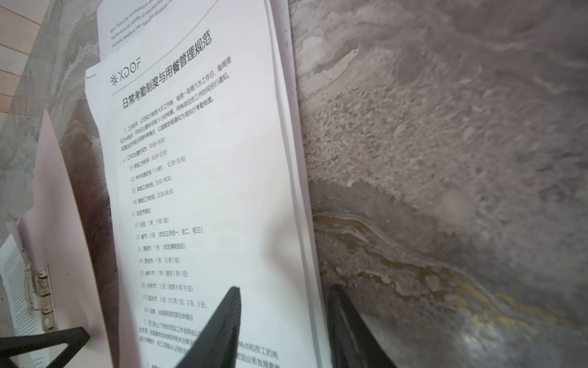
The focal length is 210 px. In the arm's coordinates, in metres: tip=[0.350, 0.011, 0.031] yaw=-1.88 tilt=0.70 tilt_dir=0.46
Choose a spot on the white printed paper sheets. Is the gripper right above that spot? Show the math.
White printed paper sheets: pixel (197, 159)
Going straight down, the gripper lands at: (294, 281)
Error right in the image ~ -0.073 m
Error up in the image ~ 0.065 m
Image right, in the arm's axes = (cos(yaw), sin(yaw)) = (cos(-1.88), sin(-1.88)) = (-0.304, -0.953)
Image up, in the arm's axes = (-sin(yaw), cos(yaw)) = (0.953, -0.304)
Move = error right * image right + error up * image up = -0.073 * (-0.304, -0.953) + 0.065 * (0.953, -0.304) = (0.084, 0.050) m
New position = tip + move = (0.350, 0.011) + (0.084, 0.050) = (0.434, 0.061) m
Distance to move = sqrt(0.084**2 + 0.050**2) = 0.098 m
Lined up (within 0.02 m)? 0.098 >= 0.02, so no
